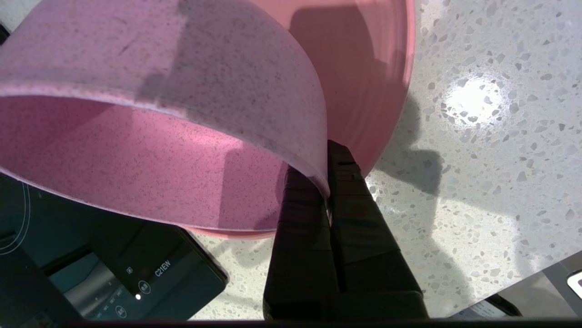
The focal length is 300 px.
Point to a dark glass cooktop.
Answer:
(91, 273)

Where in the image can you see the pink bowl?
(150,137)

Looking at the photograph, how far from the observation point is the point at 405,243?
6.86 inches

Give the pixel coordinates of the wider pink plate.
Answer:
(363,69)

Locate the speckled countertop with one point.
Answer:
(477, 150)
